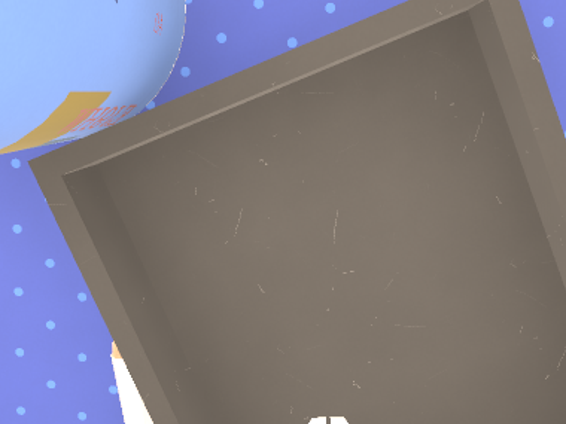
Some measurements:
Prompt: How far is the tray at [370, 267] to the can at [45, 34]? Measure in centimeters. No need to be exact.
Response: 12 cm

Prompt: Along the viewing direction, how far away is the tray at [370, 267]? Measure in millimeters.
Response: 191 mm

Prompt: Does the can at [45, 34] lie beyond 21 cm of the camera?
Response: no

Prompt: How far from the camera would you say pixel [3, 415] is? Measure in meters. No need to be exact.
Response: 0.21 m

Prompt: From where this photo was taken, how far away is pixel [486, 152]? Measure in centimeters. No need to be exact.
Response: 18 cm

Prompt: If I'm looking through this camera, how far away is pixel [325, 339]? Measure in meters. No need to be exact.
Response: 0.20 m

